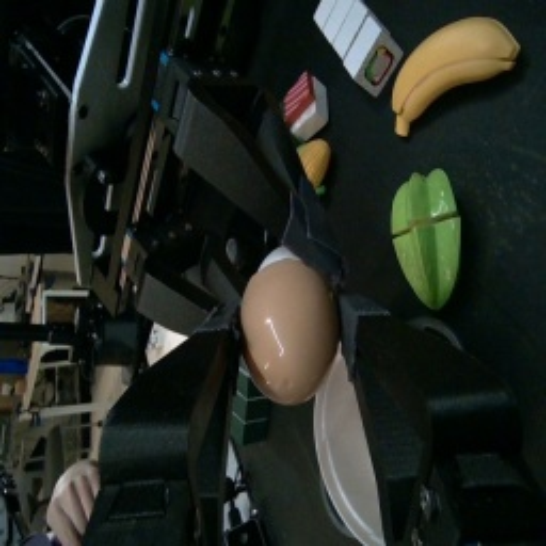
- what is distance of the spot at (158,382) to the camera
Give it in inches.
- about 3.3 in
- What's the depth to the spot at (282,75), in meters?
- about 0.423 m
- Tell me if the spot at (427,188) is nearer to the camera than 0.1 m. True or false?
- false
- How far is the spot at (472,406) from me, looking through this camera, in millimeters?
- about 72 mm
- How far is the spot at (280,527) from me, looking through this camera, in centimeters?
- about 35.3 cm
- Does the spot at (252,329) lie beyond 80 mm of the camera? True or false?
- true
